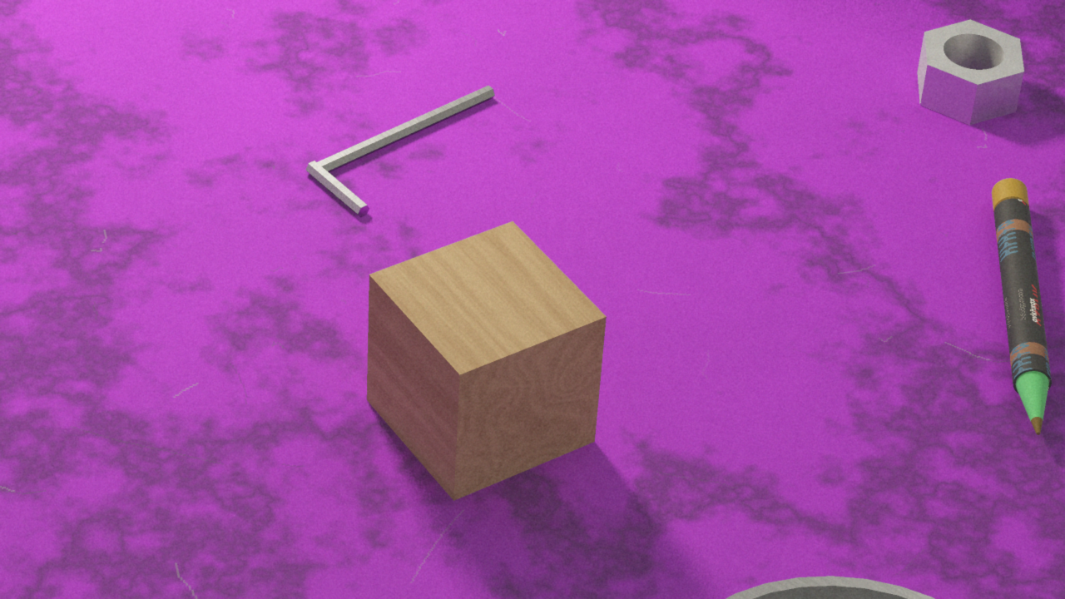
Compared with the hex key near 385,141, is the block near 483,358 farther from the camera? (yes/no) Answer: No
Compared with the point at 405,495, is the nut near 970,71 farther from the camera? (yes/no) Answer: Yes
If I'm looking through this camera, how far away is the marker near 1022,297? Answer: ~0.854 metres
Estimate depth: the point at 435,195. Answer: ~0.894 metres
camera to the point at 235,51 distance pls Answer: ~0.947 metres
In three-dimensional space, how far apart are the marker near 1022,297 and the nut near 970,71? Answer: ~0.107 metres
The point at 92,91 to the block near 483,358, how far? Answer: ~0.224 metres
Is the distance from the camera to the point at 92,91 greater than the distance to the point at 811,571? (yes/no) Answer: Yes
